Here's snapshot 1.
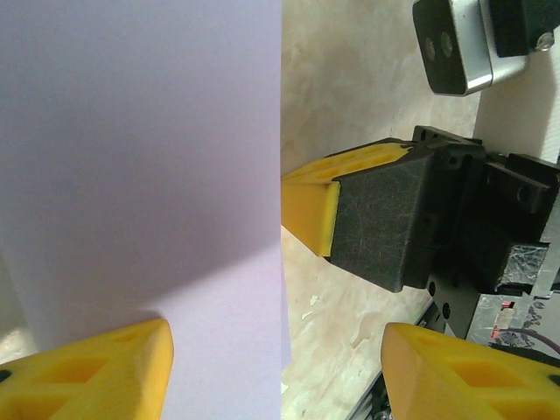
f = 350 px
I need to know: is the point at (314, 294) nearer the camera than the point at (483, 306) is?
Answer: No
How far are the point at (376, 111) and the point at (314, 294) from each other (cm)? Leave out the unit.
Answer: 12.6
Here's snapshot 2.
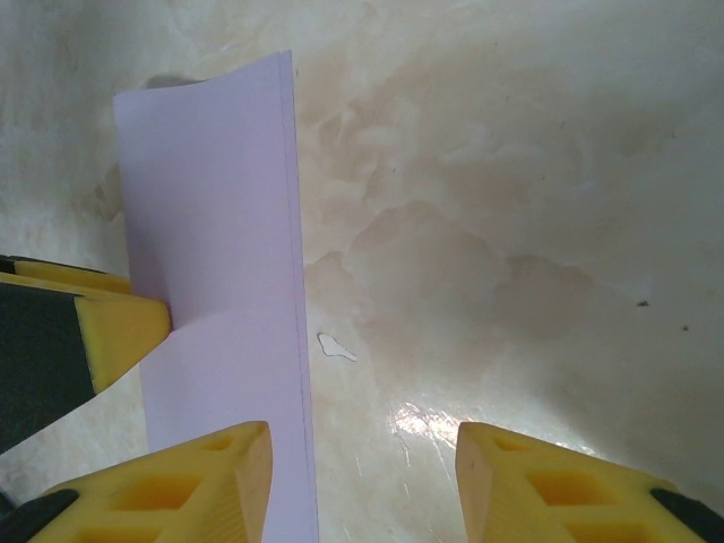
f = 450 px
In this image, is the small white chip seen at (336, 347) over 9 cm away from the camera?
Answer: Yes
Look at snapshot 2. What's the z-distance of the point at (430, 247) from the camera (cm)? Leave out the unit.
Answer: 11.7
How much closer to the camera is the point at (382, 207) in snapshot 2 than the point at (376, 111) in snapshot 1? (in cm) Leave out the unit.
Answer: 10.1
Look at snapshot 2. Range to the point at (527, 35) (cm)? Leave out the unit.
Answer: 9.6
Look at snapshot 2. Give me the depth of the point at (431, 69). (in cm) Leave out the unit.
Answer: 11.1
